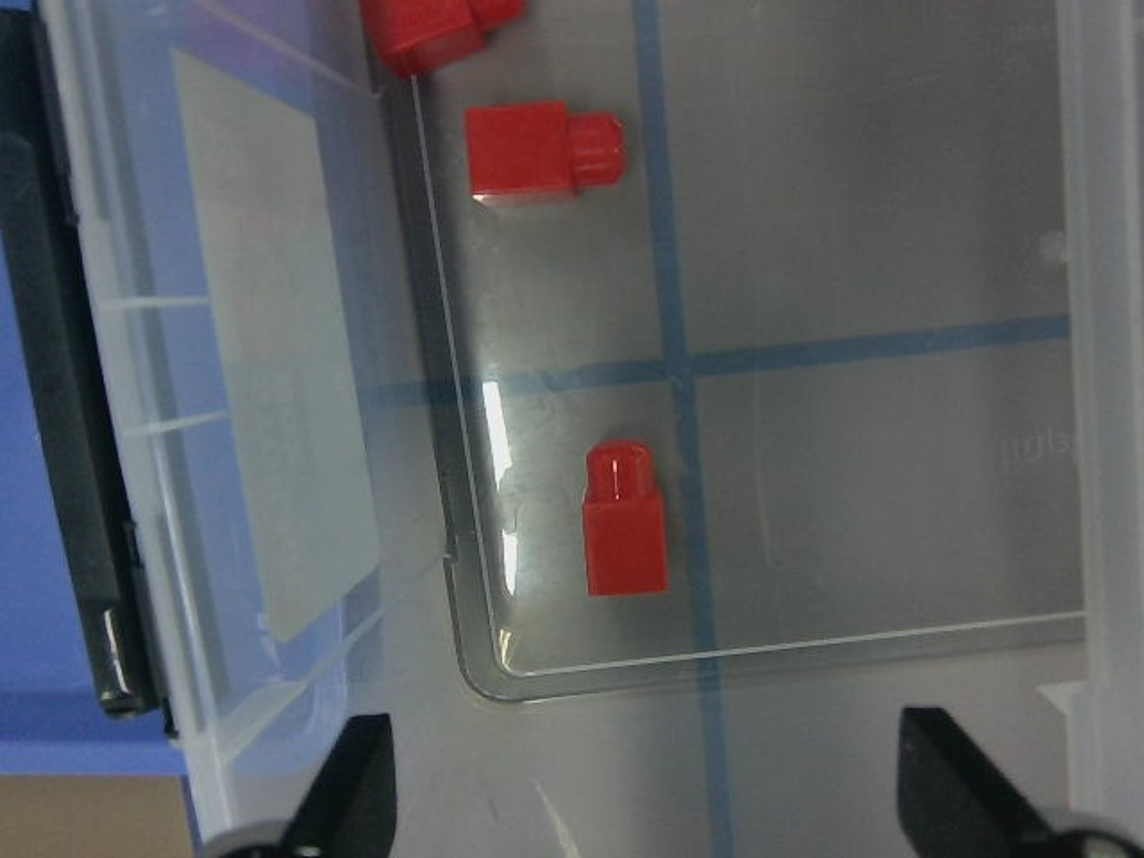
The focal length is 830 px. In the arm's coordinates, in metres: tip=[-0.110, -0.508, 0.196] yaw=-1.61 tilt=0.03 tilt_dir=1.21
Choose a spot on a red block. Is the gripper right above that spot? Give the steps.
Red block: pixel (626, 544)
Where the gripper would land: (624, 540)
Error right in the image ≈ 0.001 m
Error up in the image ≈ -0.002 m
Image right, in the arm's axes = (cos(yaw), sin(yaw)) = (cos(-1.61), sin(-1.61)) = (-0.039, -0.999)
Image up, in the arm's axes = (-sin(yaw), cos(yaw)) = (0.999, -0.039)
Move = error right * image right + error up * image up = 0.001 * (-0.039, -0.999) + (-0.002) * (0.999, -0.039) = (-0.002, -0.001) m
New position = tip + move = (-0.110, -0.508) + (-0.002, -0.001) = (-0.112, -0.509) m
Distance to move = sqrt((-0.002)^2 + (-0.001)^2) = 0.002 m
Lined up (within 0.02 m)? 0.002 < 0.02, so yes
